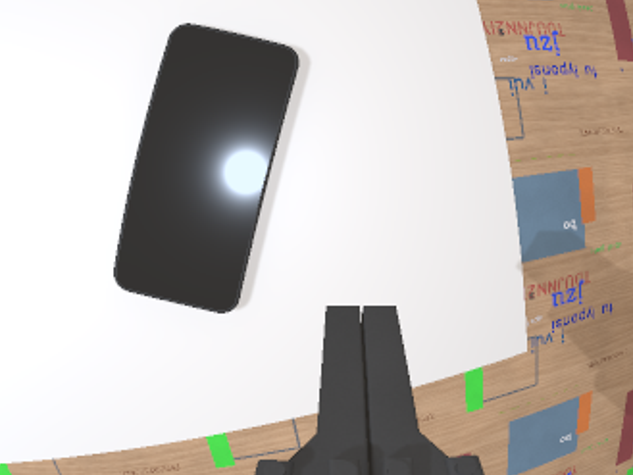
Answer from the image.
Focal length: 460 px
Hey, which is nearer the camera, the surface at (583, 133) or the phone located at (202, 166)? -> The phone located at (202, 166)
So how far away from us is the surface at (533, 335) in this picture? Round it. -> About 28 centimeters
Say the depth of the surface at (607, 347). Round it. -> About 29 centimeters
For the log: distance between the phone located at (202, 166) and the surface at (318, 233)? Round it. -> About 7 centimeters
